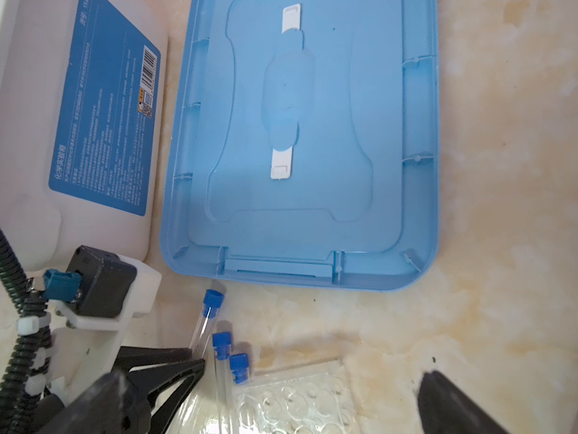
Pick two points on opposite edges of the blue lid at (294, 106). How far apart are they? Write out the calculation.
Physical size ≈ 25.2 cm
Edges: (176, 105), (438, 109)
Size in the image = √((438 − 176)² + (109 − 105)²) = 262 px
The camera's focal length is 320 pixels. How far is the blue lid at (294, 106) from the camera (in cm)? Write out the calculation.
Distance from the camera = focal length × physical size ÷ size in the image = 320 × 25.2 ÷ 262 = 30.8 cm
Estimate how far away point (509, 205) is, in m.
0.208
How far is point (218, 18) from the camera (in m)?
0.352
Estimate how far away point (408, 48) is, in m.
0.252
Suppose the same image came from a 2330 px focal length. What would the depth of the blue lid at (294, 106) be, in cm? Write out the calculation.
Distance from the camera = focal length × physical size ÷ size in the image = 2330 × 25.2 ÷ 262 = 224.1 cm
